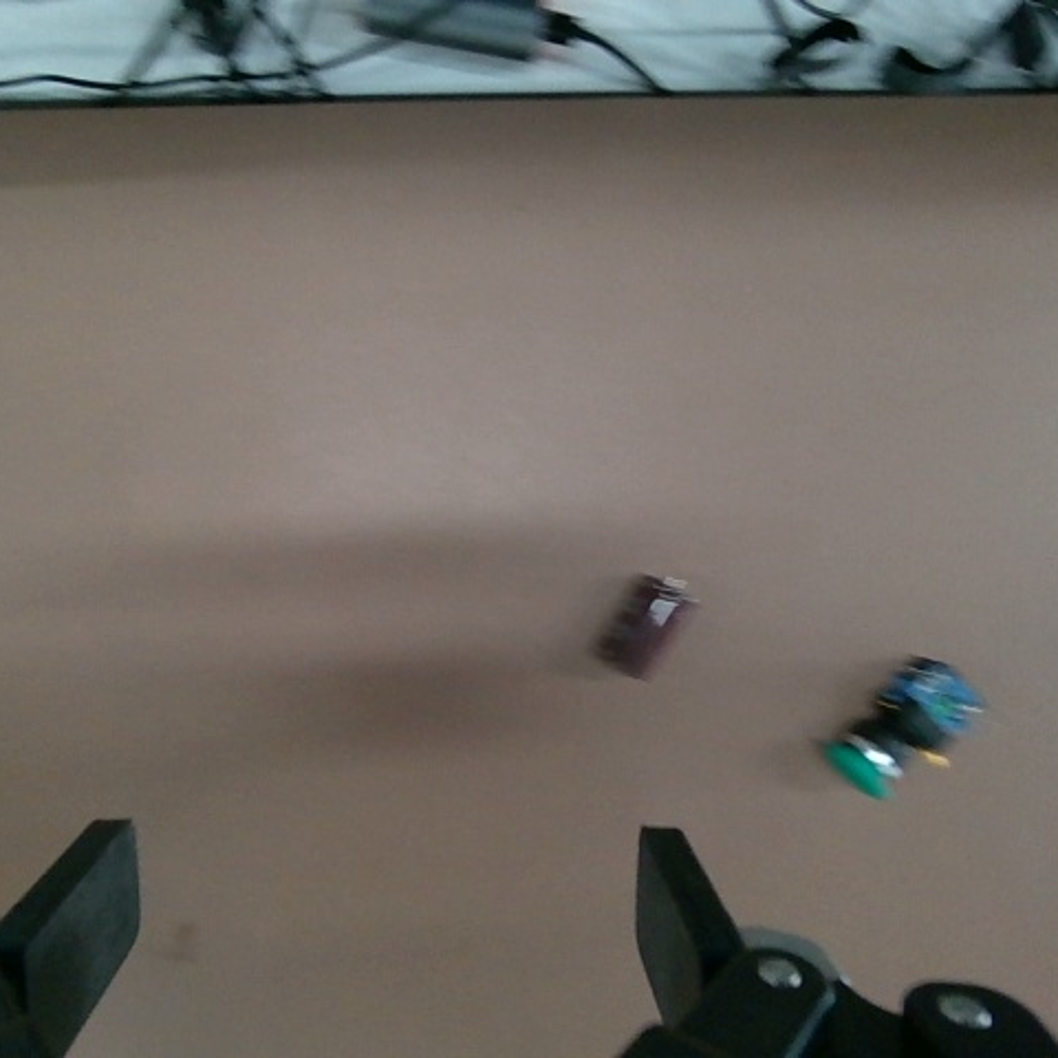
If the small dark block at (646, 624) started tipping sideways toward the green-capped switch, which side of the small dark block at (646, 624), left or right as the camera sees it, would need a brace?
Right.
After swapping the green-capped switch with the small dark block at (646, 624), is the green-capped switch on the right or left side of the small dark block at (646, 624), as seen by the camera?
Left.
